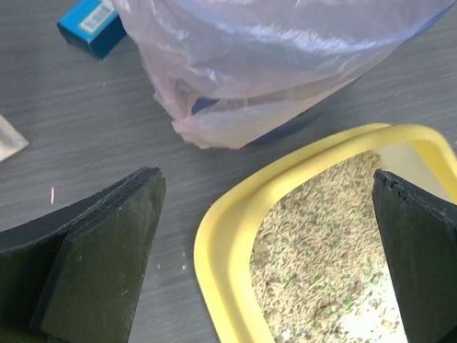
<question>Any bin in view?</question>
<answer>yes</answer>
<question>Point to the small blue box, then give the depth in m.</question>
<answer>[93, 23], 0.421 m</answer>
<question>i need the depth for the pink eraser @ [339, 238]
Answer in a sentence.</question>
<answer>I can't spot any pink eraser.</answer>
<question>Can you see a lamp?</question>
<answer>no</answer>
